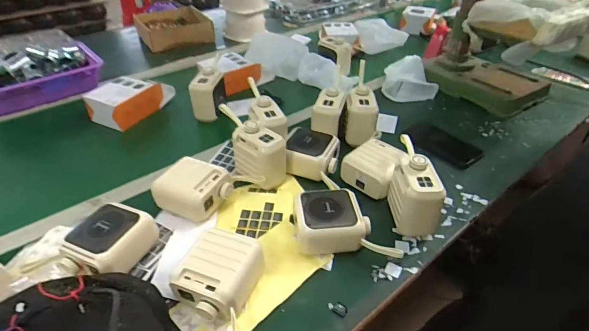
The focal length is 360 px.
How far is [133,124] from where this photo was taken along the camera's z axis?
0.80 metres

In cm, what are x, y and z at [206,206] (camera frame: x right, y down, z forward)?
(-13.1, 6.1, 54.0)

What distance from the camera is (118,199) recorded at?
1.986ft

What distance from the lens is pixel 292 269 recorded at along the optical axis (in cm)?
48.8

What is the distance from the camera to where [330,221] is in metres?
0.49

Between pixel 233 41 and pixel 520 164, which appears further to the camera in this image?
pixel 233 41

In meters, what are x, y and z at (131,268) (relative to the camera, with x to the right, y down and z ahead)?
(-0.212, 0.134, 0.475)

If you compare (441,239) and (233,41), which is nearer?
(441,239)

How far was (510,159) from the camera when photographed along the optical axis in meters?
0.67

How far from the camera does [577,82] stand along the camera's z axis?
907 mm

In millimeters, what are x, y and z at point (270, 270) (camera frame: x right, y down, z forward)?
(-32, 140, 484)

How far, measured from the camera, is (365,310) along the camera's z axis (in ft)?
1.47

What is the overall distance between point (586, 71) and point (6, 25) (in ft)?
9.07

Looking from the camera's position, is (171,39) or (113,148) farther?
(171,39)

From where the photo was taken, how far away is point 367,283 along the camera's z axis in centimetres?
47.8

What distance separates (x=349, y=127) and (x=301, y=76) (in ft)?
0.99

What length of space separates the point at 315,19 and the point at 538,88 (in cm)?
81.1

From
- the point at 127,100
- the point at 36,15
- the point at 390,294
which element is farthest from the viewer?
the point at 36,15

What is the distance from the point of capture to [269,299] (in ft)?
1.48

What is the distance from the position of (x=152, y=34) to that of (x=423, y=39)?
0.87 meters

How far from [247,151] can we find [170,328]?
0.28 meters

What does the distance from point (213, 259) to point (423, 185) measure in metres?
0.29

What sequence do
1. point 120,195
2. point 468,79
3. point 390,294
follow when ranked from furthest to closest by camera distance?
1. point 468,79
2. point 120,195
3. point 390,294
